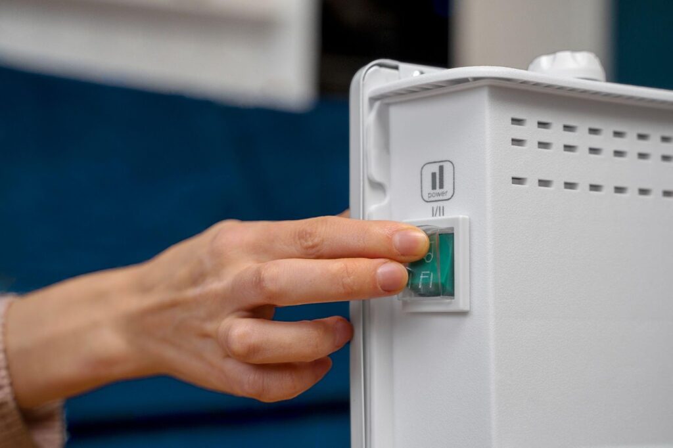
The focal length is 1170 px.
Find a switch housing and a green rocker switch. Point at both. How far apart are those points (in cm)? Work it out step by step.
Switch housing: pixel (441, 268), depth ≈ 44.2 cm
Green rocker switch: pixel (433, 267), depth ≈ 44.6 cm
Difference across the image ≈ 0.3 cm
Depth difference = 44.6 - 44.2 = 0.4 cm
Distance = sqrt(difference across the image^2 + depth difference^2) = sqrt(0.3^2 + 0.4^2) = 0.5 cm
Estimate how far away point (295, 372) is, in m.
0.484
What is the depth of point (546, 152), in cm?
44.6
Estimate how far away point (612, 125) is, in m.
0.466
